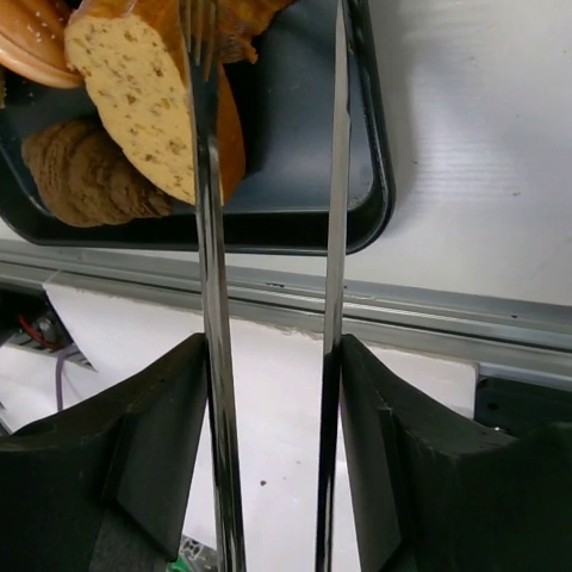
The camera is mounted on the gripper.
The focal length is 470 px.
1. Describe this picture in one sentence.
A gripper holding a fork and another long metal utensil reaches over a dark tray of bread-like food items on a white surface.
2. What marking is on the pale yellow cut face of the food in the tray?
Brownish speckles
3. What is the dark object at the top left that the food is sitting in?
A black tray
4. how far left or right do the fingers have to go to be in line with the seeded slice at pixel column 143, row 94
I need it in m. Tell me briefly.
Roughly 0.066 metres left.
